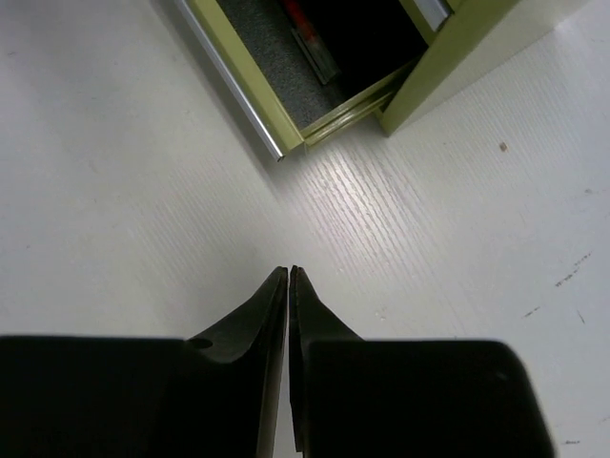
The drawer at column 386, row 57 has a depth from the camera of 25.0 cm.
